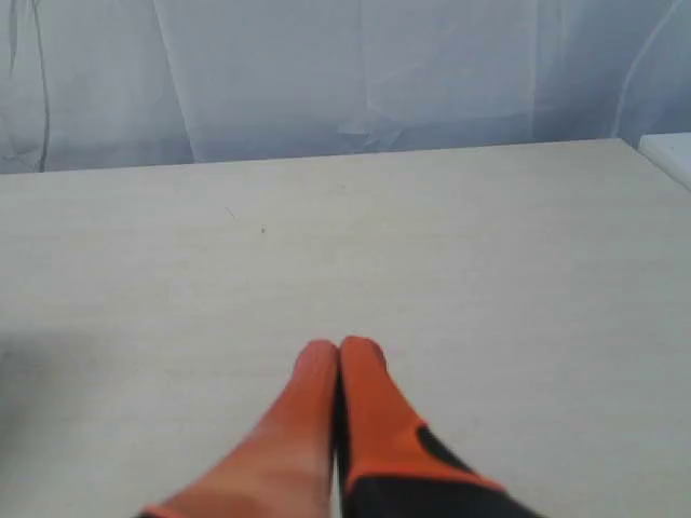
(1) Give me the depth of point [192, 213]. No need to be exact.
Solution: Looks like 57 centimetres.
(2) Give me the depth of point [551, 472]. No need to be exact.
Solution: Looks like 29 centimetres.
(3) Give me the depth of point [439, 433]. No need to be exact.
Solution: Looks like 32 centimetres.
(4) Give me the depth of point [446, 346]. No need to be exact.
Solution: Looks like 38 centimetres.
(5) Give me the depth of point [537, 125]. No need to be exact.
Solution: Looks like 73 centimetres.
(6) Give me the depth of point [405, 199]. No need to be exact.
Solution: Looks like 58 centimetres.
